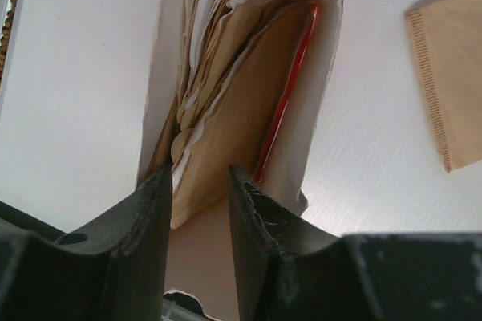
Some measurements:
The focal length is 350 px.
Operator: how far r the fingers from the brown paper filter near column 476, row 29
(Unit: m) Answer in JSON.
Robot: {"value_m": 0.193}
